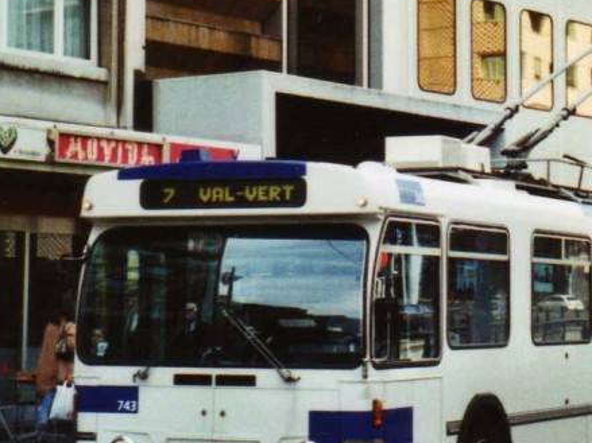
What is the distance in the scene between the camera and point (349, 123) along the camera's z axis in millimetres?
29144

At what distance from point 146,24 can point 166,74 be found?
2.41 meters

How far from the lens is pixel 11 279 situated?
79.9ft

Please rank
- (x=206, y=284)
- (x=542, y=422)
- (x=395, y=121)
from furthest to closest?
(x=395, y=121), (x=542, y=422), (x=206, y=284)

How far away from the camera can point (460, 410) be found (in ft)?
42.2

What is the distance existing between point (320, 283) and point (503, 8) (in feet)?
71.6

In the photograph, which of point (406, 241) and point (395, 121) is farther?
point (395, 121)

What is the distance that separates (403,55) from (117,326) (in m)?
18.4

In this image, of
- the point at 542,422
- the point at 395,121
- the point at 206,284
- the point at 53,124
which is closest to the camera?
the point at 206,284

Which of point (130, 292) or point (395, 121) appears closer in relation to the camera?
point (130, 292)

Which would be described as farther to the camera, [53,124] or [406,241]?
[53,124]

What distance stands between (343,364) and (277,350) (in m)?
0.47

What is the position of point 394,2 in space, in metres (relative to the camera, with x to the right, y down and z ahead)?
(1.70, -3.80, 30.06)

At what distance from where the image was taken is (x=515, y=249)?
46.3ft

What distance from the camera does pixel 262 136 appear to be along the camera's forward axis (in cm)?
2458

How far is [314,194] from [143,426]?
6.55ft

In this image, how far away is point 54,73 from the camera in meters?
23.9

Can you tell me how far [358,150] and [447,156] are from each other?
55.6 feet

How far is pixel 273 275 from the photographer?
12.0m

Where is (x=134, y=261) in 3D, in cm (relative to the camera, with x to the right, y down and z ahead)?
(-114, 28, 1248)

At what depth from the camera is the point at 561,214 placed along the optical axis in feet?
49.6

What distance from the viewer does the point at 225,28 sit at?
2970 centimetres

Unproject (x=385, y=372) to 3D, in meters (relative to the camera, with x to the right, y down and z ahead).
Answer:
(0.60, 1.02, 11.89)
